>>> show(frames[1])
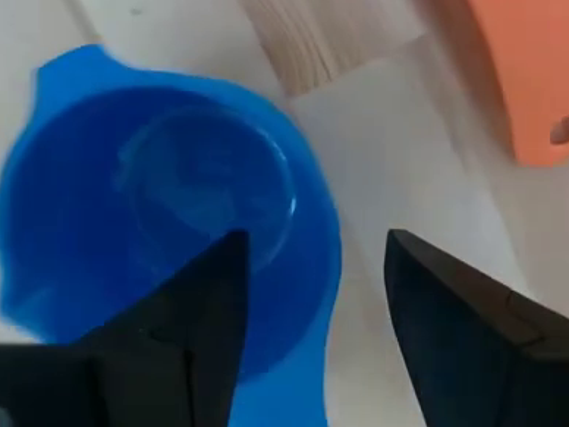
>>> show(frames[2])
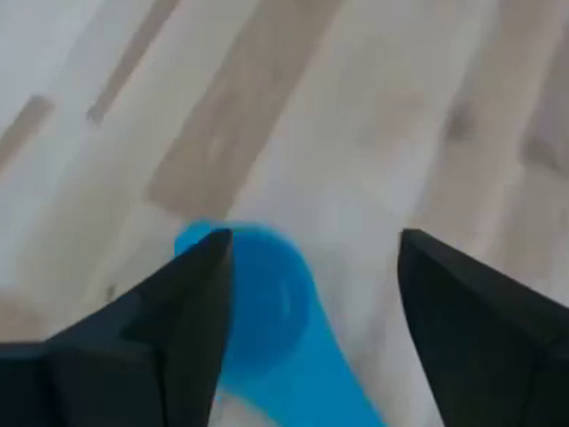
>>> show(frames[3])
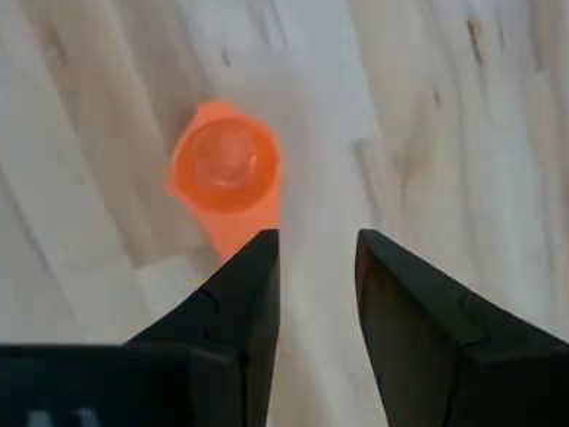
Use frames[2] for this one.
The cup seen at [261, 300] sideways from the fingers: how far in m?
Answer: 0.016 meters to the left.
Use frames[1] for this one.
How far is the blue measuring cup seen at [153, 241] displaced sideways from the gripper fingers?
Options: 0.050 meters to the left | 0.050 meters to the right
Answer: 0.050 meters to the left
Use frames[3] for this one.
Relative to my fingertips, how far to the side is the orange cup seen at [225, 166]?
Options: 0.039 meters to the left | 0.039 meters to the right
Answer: 0.039 meters to the left
